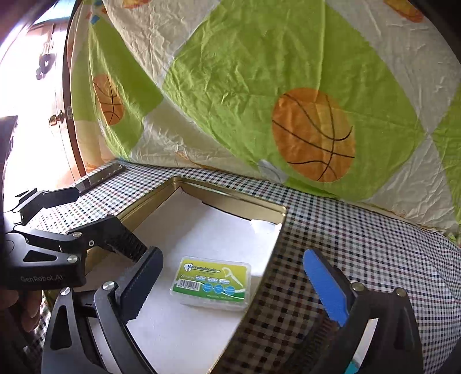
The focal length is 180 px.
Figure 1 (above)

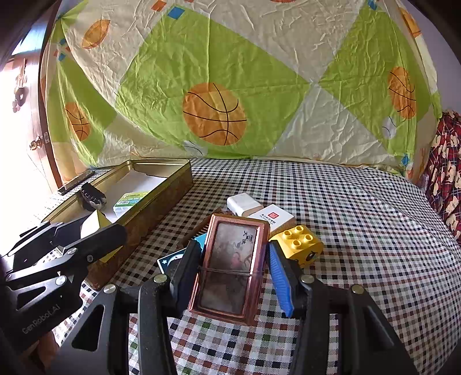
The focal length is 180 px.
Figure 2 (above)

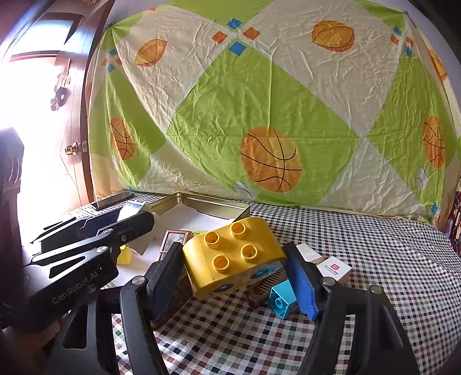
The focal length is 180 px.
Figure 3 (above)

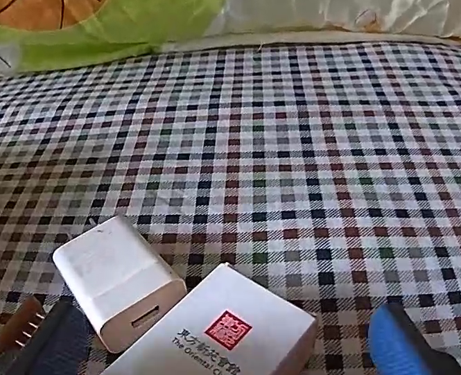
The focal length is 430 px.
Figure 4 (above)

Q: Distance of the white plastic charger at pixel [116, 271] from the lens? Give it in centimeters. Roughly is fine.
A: About 15 cm
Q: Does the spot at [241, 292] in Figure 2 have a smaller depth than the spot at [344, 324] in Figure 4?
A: Yes
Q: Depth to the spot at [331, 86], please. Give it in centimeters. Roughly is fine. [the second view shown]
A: About 31 cm
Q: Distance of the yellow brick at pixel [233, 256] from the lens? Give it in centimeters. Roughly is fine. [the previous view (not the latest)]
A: About 9 cm
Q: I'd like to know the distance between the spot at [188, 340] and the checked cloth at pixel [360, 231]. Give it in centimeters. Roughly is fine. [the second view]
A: About 26 cm
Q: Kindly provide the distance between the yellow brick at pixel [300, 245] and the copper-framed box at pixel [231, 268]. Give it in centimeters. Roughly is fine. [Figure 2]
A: About 8 cm
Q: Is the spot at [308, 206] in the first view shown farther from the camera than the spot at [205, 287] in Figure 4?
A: Yes
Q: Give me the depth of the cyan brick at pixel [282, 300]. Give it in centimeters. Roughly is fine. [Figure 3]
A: About 16 cm
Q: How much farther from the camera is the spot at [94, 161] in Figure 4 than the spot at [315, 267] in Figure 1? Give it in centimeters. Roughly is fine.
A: 15 cm
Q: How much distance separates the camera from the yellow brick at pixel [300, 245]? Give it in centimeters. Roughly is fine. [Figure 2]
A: About 16 cm
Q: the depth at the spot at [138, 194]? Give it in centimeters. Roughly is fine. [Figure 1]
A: About 33 cm
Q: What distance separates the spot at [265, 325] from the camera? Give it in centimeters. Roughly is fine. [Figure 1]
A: About 15 cm
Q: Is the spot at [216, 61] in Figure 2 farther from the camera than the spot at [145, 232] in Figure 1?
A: Yes
